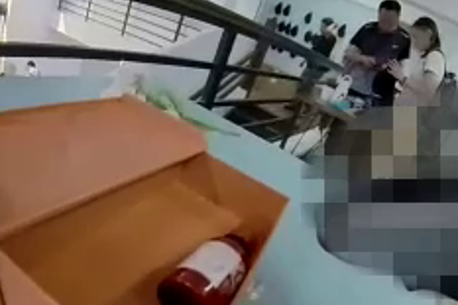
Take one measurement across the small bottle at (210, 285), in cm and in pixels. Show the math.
Actual span ≈ 4.4 cm
Edges: (185, 260), (229, 304)
Apparent span = √((229 − 185)² + (304 − 260)²) = 62 px
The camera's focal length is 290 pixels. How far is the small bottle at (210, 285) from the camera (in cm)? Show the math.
Depth = focal length × actual span / apparent span = 290 × 4.4 / 62 = 20.6 cm
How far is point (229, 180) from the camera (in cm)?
34.1
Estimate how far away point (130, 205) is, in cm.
27.8
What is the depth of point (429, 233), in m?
0.11
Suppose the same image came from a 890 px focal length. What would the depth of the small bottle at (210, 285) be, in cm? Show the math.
Depth = focal length × actual span / apparent span = 890 × 4.4 / 62 = 63.2 cm
